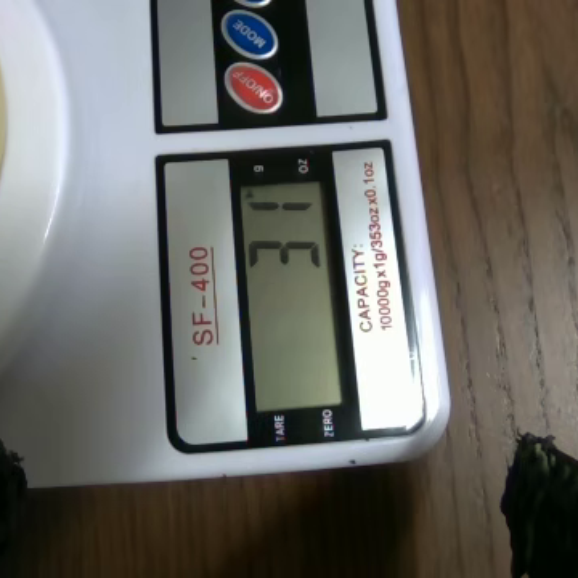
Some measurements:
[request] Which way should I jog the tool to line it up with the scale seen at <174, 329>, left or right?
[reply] Confirmed: left.
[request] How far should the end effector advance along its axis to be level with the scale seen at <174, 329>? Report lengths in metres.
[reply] Something like 0.029 m.
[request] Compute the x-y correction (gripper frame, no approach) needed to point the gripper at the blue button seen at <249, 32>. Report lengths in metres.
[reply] It's 0.004 m left and 0.073 m up.
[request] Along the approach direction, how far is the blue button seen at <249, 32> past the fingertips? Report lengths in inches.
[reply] 2.9 in.
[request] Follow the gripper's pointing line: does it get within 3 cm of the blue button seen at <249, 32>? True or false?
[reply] False
